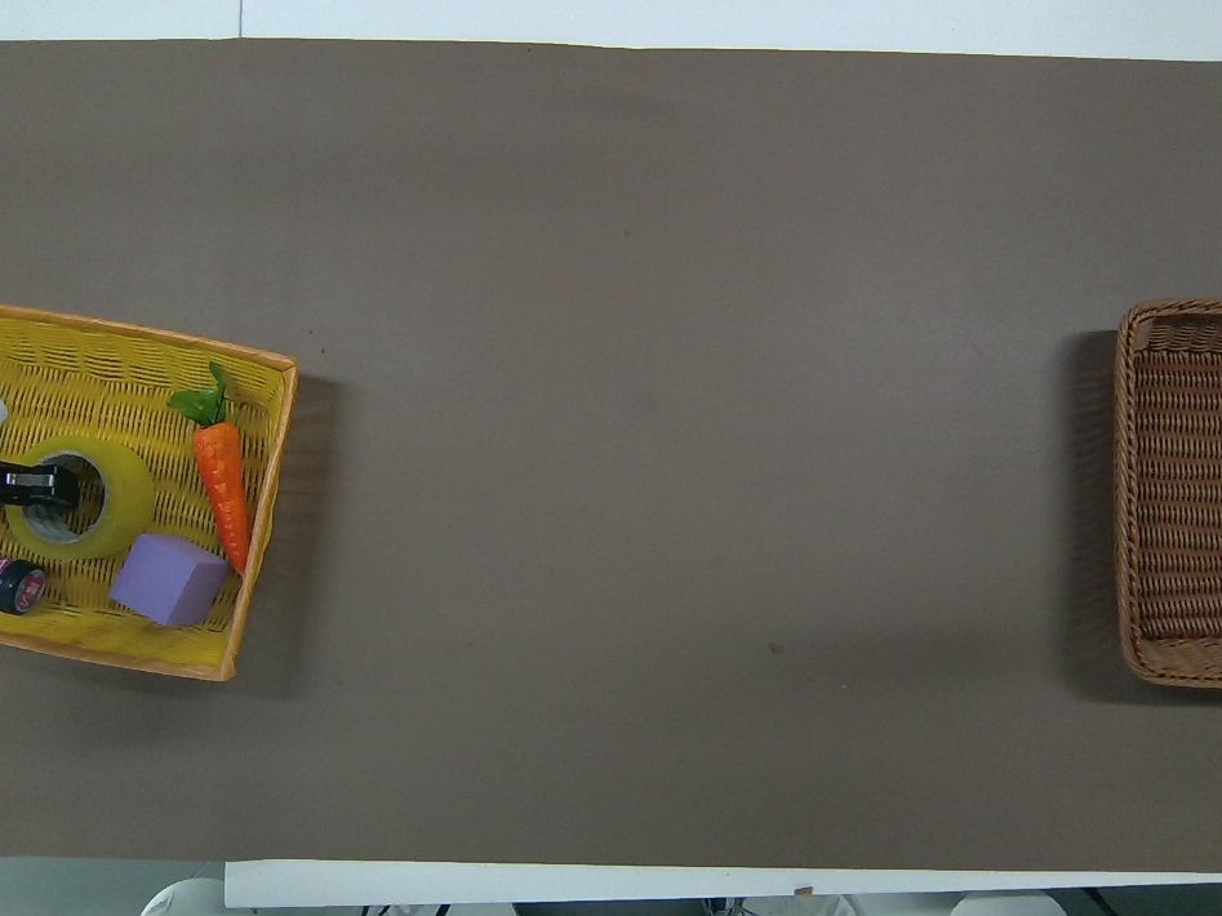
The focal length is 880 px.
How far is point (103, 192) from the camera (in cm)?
87.8
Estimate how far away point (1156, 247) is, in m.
0.874
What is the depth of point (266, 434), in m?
0.837
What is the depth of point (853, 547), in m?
0.843
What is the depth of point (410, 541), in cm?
84.6
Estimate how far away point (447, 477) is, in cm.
84.8
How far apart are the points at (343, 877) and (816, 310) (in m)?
0.697
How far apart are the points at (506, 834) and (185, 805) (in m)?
0.297
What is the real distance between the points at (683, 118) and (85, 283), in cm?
61.2
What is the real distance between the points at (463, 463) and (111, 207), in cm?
43.5
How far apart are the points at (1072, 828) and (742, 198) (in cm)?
67.4
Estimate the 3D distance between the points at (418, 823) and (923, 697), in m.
0.487
